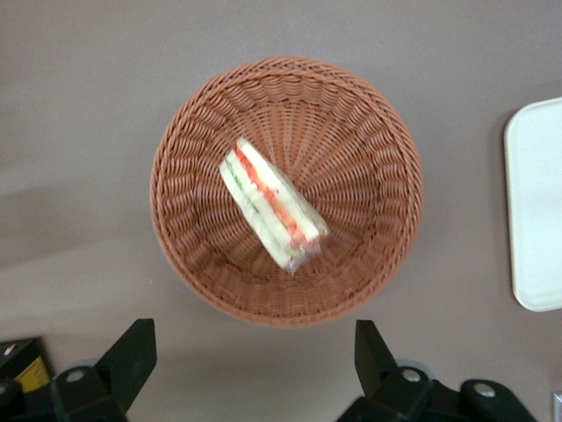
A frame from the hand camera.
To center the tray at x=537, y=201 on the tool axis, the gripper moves 12.9 inches right and 1.0 inches up.
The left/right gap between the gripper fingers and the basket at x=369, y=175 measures 4.5 inches right.
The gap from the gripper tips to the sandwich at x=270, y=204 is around 6.7 inches.
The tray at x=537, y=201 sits 16.5 inches from the camera.
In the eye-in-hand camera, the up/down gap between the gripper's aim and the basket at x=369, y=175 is 2.3 inches up.
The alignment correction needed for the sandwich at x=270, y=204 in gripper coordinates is 0.1 inches right and 1.4 inches up.
